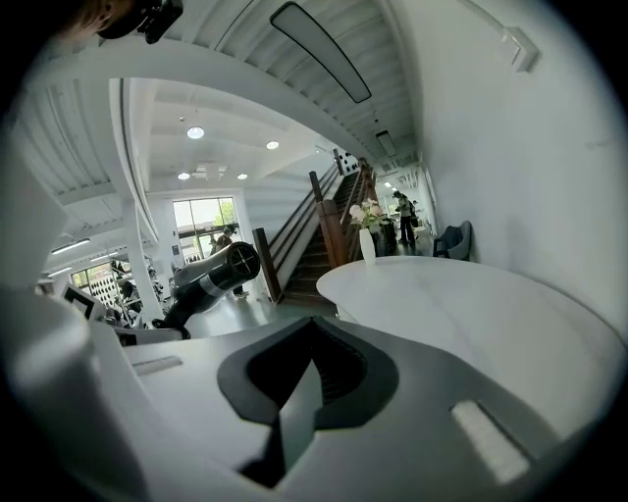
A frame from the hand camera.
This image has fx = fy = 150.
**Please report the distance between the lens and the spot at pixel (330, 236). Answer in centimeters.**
Looks like 145.3 cm.

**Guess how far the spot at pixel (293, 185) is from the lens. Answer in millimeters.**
Somewhere near 3204 mm.

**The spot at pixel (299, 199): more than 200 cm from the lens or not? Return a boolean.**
True

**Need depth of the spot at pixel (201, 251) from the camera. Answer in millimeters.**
It's 5751 mm away.

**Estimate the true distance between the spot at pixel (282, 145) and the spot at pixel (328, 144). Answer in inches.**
The distance is about 78.0 in.

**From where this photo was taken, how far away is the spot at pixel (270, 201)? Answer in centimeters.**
The spot at pixel (270, 201) sits about 265.1 cm away.

